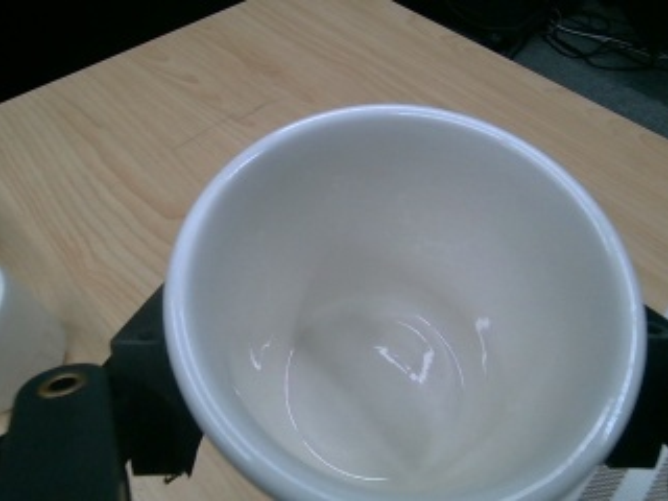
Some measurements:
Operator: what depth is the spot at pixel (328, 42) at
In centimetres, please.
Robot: 45.8cm
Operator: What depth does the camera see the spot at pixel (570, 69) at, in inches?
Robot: 61.8in
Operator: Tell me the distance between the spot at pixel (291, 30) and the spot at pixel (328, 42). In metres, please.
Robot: 0.045m
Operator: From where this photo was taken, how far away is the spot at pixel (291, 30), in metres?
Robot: 0.470m
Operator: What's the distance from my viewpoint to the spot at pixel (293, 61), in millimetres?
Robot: 438mm
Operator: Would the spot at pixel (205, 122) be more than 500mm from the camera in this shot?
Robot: no
